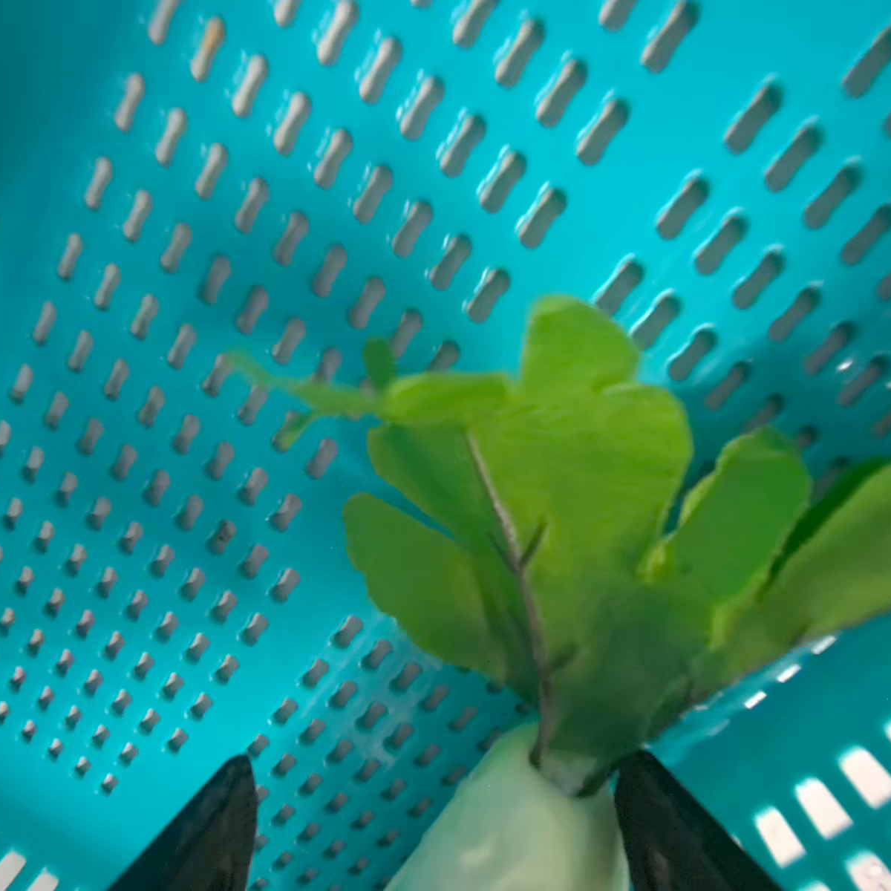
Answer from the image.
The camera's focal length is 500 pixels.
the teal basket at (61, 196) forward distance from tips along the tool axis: 0.06 metres
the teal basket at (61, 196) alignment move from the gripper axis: left: 0.08 metres / up: 0.09 metres
